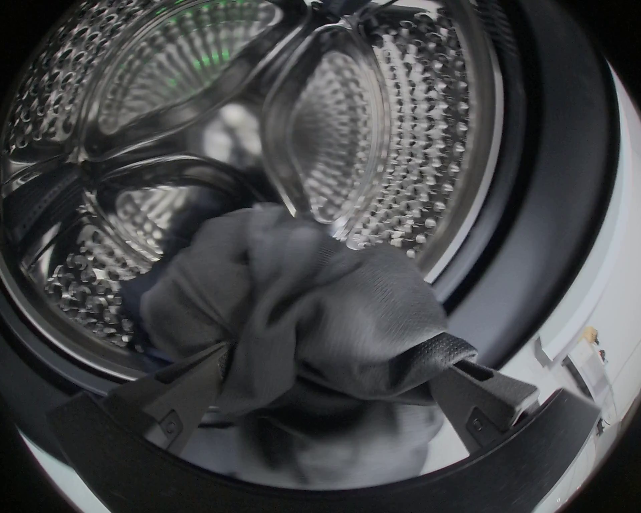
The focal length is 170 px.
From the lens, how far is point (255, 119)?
0.541 feet

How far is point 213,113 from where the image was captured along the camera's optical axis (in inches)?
5.61

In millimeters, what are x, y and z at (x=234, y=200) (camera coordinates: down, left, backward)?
(-82, 127, -235)

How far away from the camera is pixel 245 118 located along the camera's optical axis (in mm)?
160

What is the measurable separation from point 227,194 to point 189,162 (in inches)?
2.73

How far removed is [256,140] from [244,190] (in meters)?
0.07

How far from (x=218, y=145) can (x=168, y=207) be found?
0.398 feet

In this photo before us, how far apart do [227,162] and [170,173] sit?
82 mm

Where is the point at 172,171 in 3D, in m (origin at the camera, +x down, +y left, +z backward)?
(-0.112, 0.194, -0.171)

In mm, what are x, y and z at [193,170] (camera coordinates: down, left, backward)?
(-114, 167, -182)

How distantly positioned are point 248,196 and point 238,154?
6.3cm

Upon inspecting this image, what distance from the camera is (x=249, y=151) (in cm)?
19.2

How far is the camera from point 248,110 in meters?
0.15

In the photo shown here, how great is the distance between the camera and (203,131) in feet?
0.50

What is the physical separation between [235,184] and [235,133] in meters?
0.07

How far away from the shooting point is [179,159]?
0.537 feet

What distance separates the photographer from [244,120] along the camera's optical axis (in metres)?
0.16

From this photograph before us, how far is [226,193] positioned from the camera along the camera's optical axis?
0.22 metres
